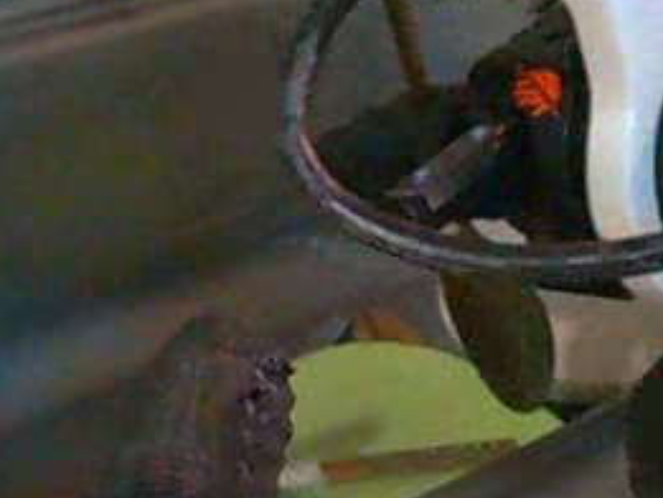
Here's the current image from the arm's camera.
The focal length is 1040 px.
Can you estimate how far the surface at (494, 478) is from the surface at (194, 423)?
approximately 13.7 cm
Can you estimate how far the surface at (77, 31) is from the surface at (580, 255)?
approximately 38.7 cm
Can you estimate how far the surface at (29, 118) is from the surface at (24, 49)?
approximately 3.1 cm
